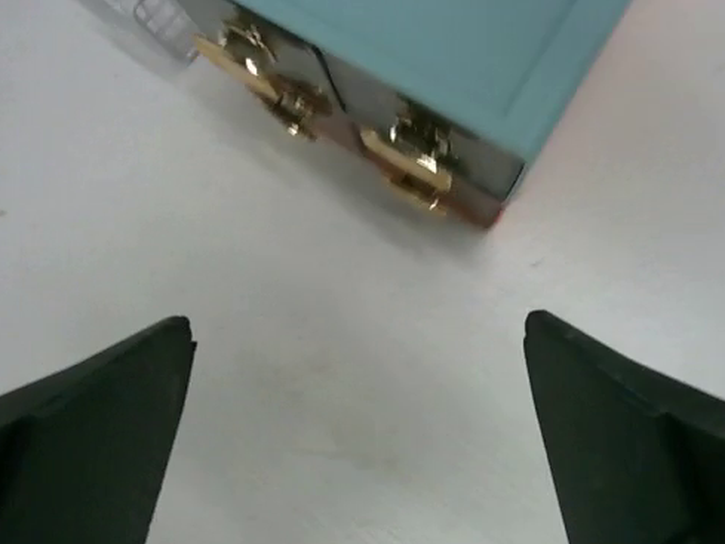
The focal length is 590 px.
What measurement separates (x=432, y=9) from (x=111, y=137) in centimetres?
24.9

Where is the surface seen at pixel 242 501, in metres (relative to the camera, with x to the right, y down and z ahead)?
(-0.066, 0.127, 0.329)

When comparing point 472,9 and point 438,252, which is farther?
point 438,252

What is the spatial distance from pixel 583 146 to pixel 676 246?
7.3 cm

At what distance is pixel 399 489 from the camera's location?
12.47 inches

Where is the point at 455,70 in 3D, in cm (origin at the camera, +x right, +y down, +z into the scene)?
(2.9, -6.3, 18.0)

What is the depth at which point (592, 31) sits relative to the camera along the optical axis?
0.17 meters

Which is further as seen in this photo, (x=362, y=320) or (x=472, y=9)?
(x=362, y=320)

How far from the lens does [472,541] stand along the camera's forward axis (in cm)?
30.9

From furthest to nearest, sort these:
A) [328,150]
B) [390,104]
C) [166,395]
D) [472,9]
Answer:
[328,150] > [390,104] > [472,9] > [166,395]

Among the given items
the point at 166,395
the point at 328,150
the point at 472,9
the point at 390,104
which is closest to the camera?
the point at 166,395

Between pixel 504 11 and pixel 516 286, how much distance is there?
0.550 ft

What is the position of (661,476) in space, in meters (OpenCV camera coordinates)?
(0.040, 0.027, 0.078)

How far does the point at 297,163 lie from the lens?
339mm

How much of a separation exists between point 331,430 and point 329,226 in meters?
0.11

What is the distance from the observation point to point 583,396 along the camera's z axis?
0.353ft

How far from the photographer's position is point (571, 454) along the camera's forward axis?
11.6 centimetres

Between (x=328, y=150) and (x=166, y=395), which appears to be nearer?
(x=166, y=395)

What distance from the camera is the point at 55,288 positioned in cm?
35.7

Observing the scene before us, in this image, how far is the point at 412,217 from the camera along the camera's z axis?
32.7 centimetres

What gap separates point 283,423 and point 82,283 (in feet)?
0.49

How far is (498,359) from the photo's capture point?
0.31m

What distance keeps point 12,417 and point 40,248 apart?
313 millimetres
